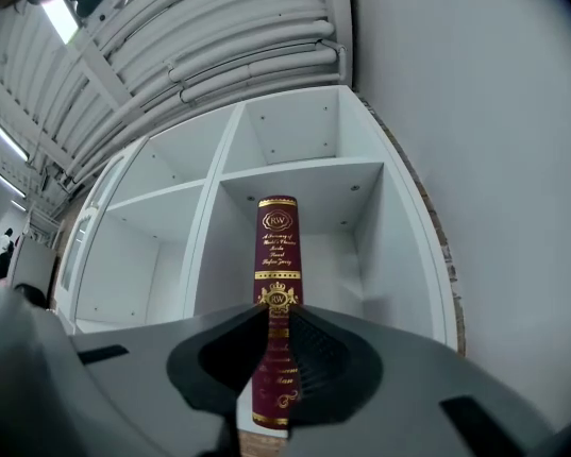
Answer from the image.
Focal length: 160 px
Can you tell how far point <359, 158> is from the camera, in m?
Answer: ~0.213 meters
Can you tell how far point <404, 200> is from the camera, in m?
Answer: ~0.174 meters
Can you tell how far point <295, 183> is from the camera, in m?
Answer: ~0.251 meters
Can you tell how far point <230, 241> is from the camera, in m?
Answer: ~0.263 meters
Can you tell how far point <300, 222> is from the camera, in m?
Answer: ~0.369 meters
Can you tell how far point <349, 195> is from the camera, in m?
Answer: ~0.275 meters
